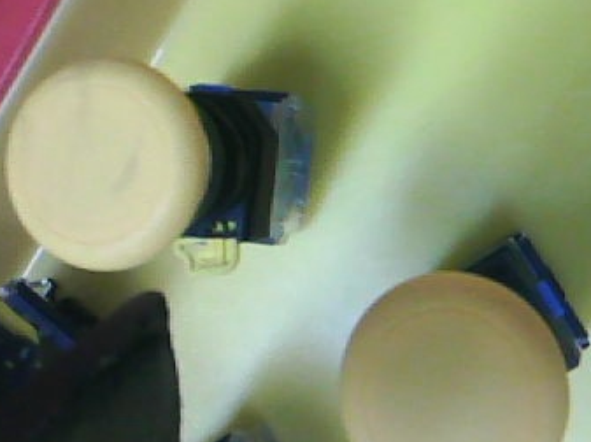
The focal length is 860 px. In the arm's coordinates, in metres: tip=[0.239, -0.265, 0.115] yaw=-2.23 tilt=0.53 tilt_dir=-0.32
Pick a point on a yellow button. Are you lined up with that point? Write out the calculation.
Yellow button: pixel (455, 400)
Spot straight below the gripper: (470, 327)
Error right in the picture ~ -0.003 m
Error up in the picture ~ -0.011 m
Picture right, in the arm's axes = (cos(yaw), sin(yaw)) = (cos(-2.23), sin(-2.23)) = (-0.612, -0.790)
Picture up, in the arm's axes = (-sin(yaw), cos(yaw)) = (0.790, -0.612)
Move = error right * picture right + error up * picture up = -0.003 * (-0.612, -0.790) + (-0.011) * (0.790, -0.612) = (-0.007, 0.009) m
Goal = tip + move = (0.239, -0.265) + (-0.007, 0.009) = (0.232, -0.256) m
Length of the move = sqrt((-0.007)**2 + 0.009**2) = 0.011 m
Lined up (within 0.02 m)? 0.011 < 0.02, so yes
